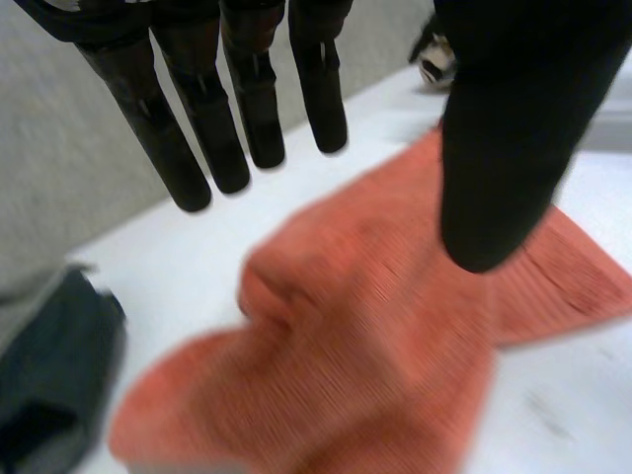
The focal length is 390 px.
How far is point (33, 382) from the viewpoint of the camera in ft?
0.89

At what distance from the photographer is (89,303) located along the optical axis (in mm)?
328

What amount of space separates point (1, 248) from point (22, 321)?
1.229 feet

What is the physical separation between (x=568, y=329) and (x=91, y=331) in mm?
342

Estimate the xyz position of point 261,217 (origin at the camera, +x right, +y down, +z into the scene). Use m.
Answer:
(-0.067, -0.027, 0.468)

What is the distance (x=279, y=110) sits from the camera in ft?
2.64

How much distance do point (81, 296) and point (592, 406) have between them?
36.9 cm

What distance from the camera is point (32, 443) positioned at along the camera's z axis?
0.27 m

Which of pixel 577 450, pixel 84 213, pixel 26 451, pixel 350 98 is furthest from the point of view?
pixel 350 98

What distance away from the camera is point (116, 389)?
299 mm

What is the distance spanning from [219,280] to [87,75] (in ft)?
1.49

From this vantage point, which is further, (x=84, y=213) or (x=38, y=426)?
(x=84, y=213)

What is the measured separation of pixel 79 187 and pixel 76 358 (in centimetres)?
43.9

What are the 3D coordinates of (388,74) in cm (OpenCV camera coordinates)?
(16.2, -37.5, 87.3)

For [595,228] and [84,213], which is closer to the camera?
[595,228]

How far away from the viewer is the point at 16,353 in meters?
0.30

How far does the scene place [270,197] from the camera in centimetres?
51.0

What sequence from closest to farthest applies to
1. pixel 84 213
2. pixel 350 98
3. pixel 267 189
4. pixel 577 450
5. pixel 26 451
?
pixel 577 450, pixel 26 451, pixel 267 189, pixel 84 213, pixel 350 98

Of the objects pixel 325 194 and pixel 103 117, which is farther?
pixel 103 117

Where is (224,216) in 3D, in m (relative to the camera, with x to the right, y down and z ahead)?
(-0.120, -0.031, 0.505)

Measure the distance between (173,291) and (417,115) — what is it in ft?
1.46

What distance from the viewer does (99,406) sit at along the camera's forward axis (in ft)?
0.95

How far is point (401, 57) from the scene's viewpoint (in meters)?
0.93
